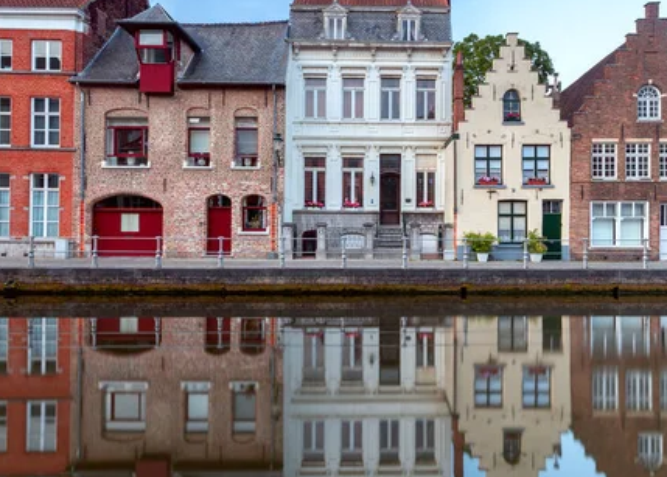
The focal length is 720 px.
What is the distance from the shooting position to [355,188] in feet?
99.6

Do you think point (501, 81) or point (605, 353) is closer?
point (605, 353)

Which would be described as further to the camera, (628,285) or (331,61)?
(331,61)

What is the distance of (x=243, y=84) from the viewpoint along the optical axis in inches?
1130

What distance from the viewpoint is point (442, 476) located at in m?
5.54

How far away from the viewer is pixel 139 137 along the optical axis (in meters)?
29.2

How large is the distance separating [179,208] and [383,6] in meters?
12.3

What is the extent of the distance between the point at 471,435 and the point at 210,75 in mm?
24855

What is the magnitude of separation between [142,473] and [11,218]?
85.0 feet

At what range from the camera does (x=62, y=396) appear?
25.3 feet

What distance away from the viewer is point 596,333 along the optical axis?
13284 mm

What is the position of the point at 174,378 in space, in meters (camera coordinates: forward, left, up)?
(8.69, 1.94, -1.71)

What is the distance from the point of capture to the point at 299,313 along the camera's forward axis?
16594 mm

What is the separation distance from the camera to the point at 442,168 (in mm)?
30541

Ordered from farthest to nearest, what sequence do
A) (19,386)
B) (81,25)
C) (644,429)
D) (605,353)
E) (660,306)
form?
(81,25) > (660,306) > (605,353) > (19,386) > (644,429)

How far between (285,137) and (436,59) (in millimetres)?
7252

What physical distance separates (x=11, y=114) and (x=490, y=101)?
19.6 meters

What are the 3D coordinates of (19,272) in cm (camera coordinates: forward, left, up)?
(1968, 874, -95)

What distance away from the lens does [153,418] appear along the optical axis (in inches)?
273

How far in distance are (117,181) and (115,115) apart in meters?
2.68

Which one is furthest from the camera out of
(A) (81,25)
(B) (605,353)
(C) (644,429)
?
(A) (81,25)

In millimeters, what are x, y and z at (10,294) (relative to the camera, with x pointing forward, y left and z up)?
(19311, 8840, -1529)

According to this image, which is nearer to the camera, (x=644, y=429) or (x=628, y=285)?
(x=644, y=429)
